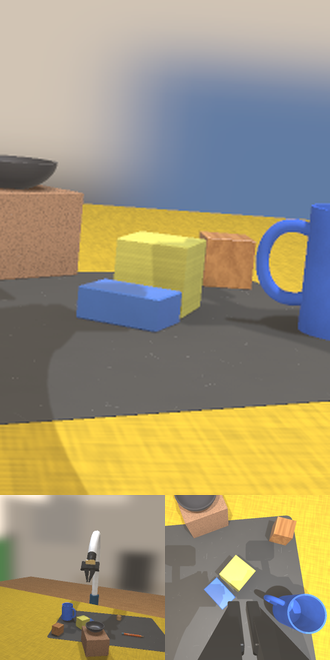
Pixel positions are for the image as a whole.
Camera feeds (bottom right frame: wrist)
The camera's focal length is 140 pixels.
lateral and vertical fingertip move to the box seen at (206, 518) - Left 55 mm, up 33 mm.
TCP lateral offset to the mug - Right 158 mm.
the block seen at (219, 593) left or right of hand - Left.
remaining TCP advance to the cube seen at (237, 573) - 192 mm.
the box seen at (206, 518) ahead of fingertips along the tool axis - 257 mm.
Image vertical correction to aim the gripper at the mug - Down.
